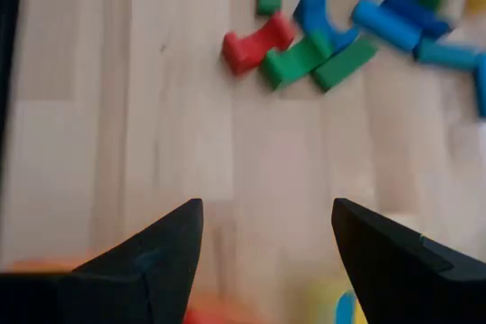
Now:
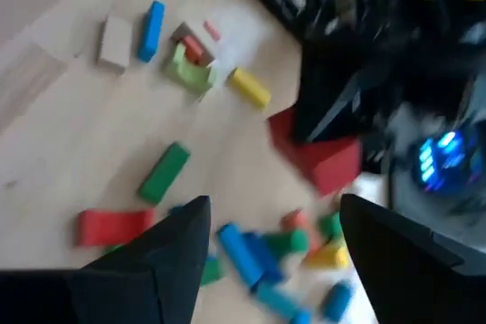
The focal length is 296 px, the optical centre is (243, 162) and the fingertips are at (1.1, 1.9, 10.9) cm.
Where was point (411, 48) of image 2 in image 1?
out of view
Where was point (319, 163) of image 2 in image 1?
out of view
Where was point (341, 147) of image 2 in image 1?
out of view
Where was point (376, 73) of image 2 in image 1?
out of view
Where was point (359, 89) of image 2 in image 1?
out of view
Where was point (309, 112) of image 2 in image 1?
out of view
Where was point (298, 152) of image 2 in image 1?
out of view
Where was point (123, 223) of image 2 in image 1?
[259, 39]
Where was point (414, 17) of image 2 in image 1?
out of view
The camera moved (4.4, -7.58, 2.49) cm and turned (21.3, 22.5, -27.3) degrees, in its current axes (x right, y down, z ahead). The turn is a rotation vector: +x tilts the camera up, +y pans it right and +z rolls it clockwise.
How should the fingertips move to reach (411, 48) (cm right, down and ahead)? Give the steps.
In image 1: out of view, so can't triangulate
Depth by eye ≈ 21.4 cm
Right of the camera ≈ 12.3 cm
Down from the camera ≈ -8.3 cm
From the fingertips = (right, down, depth) - fingertips = (12.3, -8.3, 21.4) - (1.1, 1.9, 10.9) = (11.2, -10.2, 10.5) cm
Is that point where the fingertips would close? no
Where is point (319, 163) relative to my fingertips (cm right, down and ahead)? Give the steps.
In image 1: out of view, so can't triangulate
Depth by eye ≈ 16.0 cm
Right of the camera = (x - centre x) · depth / focal length = (319 - 243) · 16.0 / 296 = 4.1 cm
Down from the camera = (y - centre y) · depth / focal length = (163 - 162) · 16.0 / 296 = 0.1 cm
From the fingertips = (right, down, depth) - fingertips = (4.1, 0.1, 16.0) - (1.1, 1.9, 10.9) = (3.0, -1.8, 5.1) cm
Is that point where the fingertips would close? no
